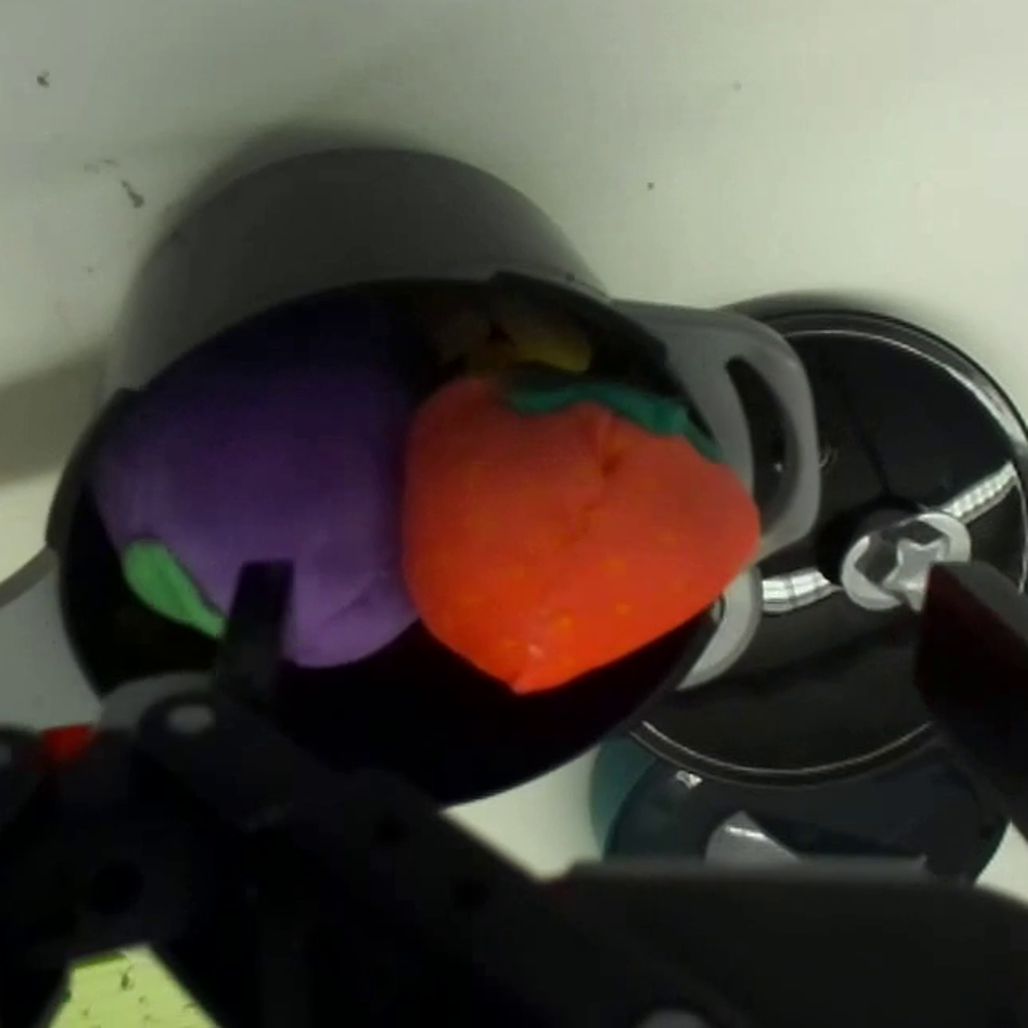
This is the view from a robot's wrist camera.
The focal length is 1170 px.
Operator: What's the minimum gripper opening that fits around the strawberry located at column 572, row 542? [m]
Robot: 0.05 m.
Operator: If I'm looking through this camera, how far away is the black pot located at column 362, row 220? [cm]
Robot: 19 cm.
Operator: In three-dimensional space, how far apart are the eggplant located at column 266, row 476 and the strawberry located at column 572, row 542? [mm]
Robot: 51 mm.
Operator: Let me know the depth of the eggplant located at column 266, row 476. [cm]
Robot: 19 cm.
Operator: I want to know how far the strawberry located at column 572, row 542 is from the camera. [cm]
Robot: 17 cm.
